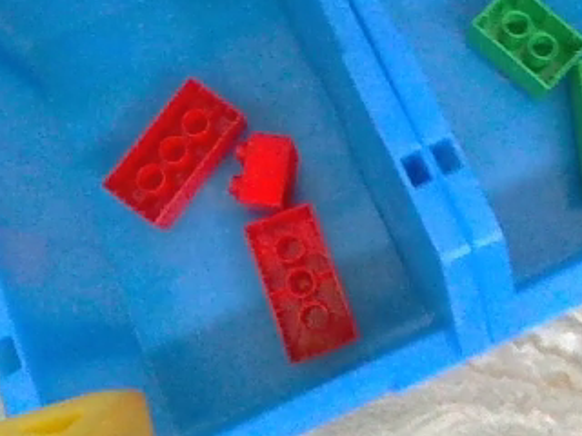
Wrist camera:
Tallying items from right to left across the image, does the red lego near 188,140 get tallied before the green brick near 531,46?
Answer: no
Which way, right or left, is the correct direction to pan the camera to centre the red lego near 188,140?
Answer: left
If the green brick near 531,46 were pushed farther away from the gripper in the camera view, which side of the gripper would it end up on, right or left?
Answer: right
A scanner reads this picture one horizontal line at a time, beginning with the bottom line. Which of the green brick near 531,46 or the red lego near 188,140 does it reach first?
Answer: the red lego
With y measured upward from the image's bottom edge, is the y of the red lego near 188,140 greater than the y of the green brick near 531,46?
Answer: no
